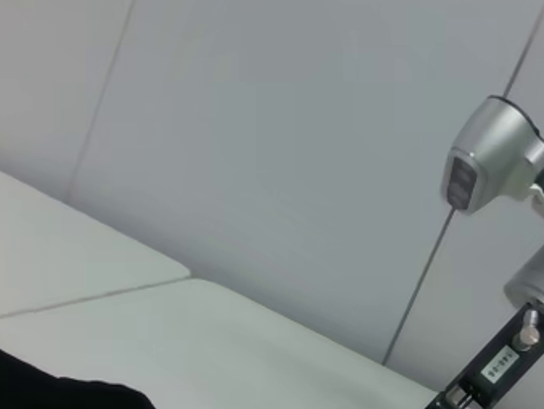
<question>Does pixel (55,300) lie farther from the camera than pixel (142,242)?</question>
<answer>no</answer>
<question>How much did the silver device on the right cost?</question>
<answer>Can't tell from the photo.</answer>
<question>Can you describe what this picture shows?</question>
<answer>A tilted view of white tabletops against a pale panelled wall, with a silver and black mechanical device on the right and a dark shape in the bottom left corner.</answer>
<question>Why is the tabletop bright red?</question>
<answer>It isn't red; it's white.</answer>
